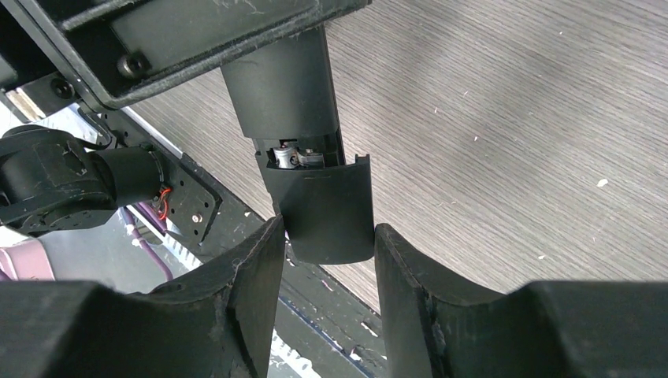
Prompt: Give me the depth of the surface at (432, 261).
Response: 9.7 cm.

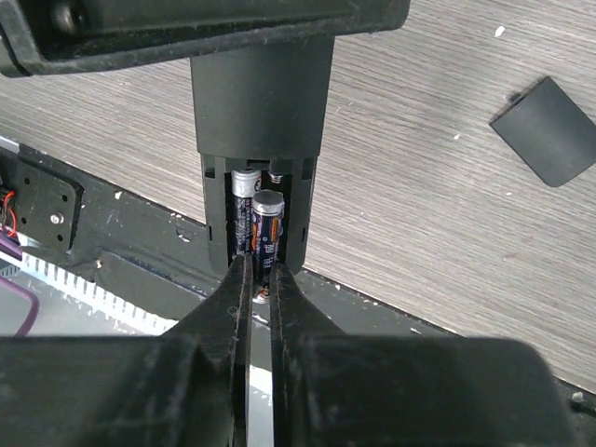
Prompt: Give me the depth of the surface at (261, 125).
Response: 11.5 cm.

